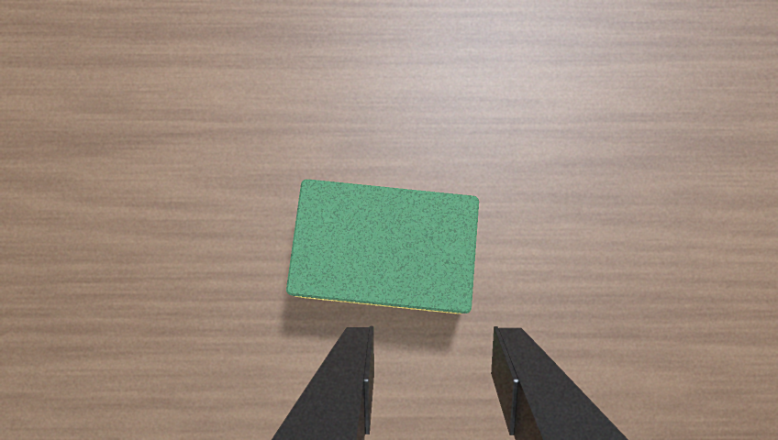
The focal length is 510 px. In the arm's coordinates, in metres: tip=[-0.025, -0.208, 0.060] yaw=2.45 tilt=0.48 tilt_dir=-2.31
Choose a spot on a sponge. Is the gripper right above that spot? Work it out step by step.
Sponge: pixel (384, 247)
Spot straight below the gripper: (412, 335)
Gap right in the image: about -0.014 m
Gap up in the image: about 0.043 m
Image right, in the arm's axes = (cos(yaw), sin(yaw)) = (cos(2.45), sin(2.45)) = (-0.770, 0.638)
Image up, in the arm's axes = (-sin(yaw), cos(yaw)) = (-0.638, -0.770)
Move = gap right * image right + gap up * image up = -0.014 * (-0.770, 0.638) + 0.043 * (-0.638, -0.770) = (-0.017, -0.042) m
New position = tip + move = (-0.025, -0.208) + (-0.017, -0.042) = (-0.042, -0.250) m
Length of the move = sqrt((-0.017)^2 + (-0.042)^2) = 0.045 m
Lined up (within 0.02 m)? 0.045 >= 0.02, so no
